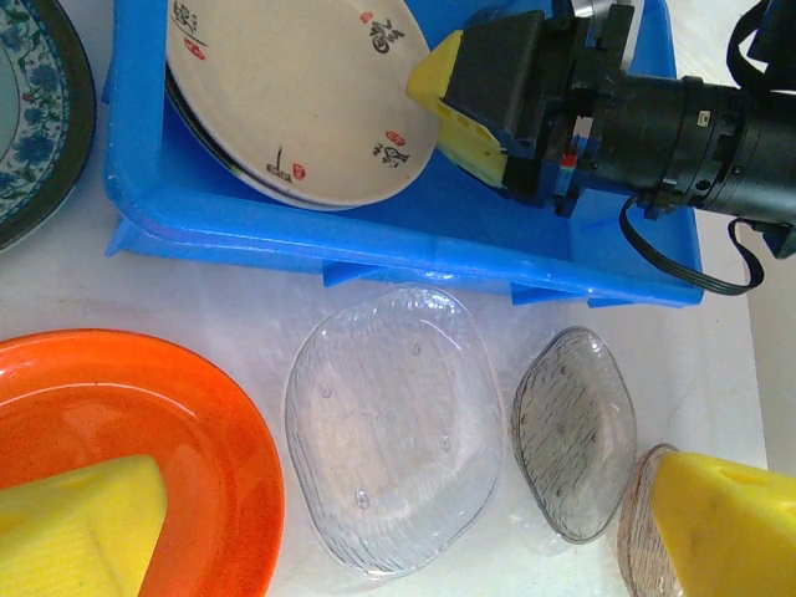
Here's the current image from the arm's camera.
| the teal patterned plate at pixel (47, 102) side relative to gripper (left/right) | left |
| the orange plate at pixel (90, 397) fingertip range (m) | 0.149 |
| gripper-frame in-plane TCP move to the cream plate at pixel (294, 83) (m) | left by 0.057 / up by 0.063 |
| forward end effector travel left to the cream plate at pixel (294, 83) (m) | 0.203 |
| the teal patterned plate at pixel (47, 102) depth from viewpoint (m) | 0.187 |
